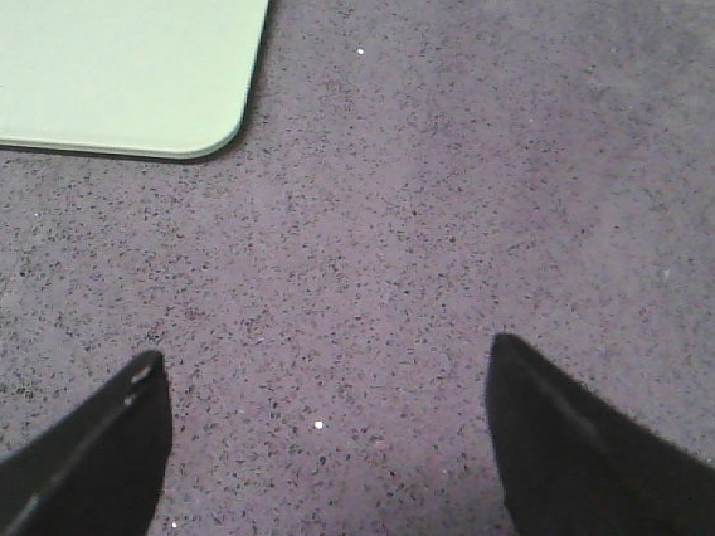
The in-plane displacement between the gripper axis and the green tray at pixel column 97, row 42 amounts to 164mm left and 34mm up.
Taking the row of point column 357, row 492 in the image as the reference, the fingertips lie above it.
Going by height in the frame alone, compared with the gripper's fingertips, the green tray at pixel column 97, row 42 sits higher.
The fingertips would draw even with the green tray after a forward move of 355mm.
